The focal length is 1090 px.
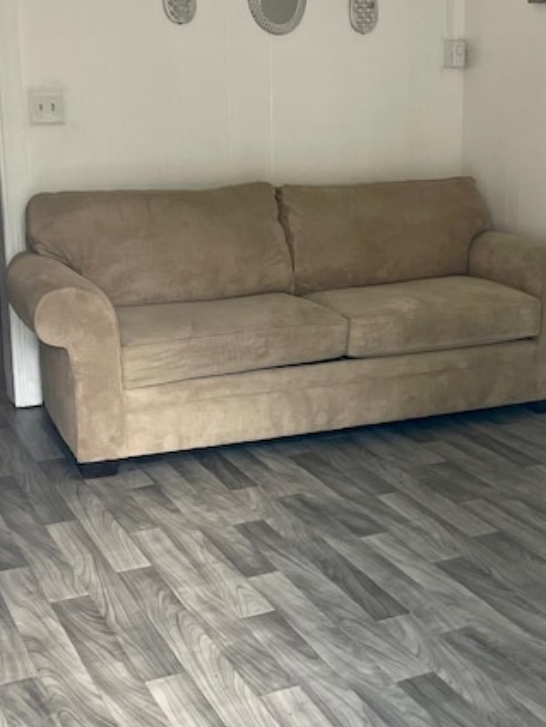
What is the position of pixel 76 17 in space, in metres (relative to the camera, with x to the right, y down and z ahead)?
(-0.80, -1.41, 4.47)

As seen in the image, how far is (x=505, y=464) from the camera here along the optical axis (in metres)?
3.88

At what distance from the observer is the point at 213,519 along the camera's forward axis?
3509 mm

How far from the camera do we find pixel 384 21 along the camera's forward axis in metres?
5.03

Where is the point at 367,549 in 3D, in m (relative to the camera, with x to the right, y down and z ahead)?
(0.28, 0.55, 3.24)

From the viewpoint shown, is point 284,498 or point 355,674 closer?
point 355,674

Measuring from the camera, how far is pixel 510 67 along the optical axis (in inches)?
190

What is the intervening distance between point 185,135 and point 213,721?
2.93m

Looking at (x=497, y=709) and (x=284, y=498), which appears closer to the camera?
(x=497, y=709)

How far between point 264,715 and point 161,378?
1.61 metres

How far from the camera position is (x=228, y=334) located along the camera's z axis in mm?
3890

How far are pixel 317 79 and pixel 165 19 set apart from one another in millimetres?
752

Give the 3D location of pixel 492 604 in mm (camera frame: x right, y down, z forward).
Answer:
(581, 638, 2886)

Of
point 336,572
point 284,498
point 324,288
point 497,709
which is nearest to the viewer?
point 497,709

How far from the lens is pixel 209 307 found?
417 centimetres

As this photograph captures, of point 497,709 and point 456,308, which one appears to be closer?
point 497,709

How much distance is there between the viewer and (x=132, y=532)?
342cm

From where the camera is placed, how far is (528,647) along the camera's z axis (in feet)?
8.75

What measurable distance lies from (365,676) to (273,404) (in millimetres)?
1561

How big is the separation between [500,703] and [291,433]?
5.81 ft

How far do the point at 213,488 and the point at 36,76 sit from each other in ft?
6.19

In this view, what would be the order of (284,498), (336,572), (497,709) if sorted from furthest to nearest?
(284,498) → (336,572) → (497,709)

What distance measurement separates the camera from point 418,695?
8.18 feet
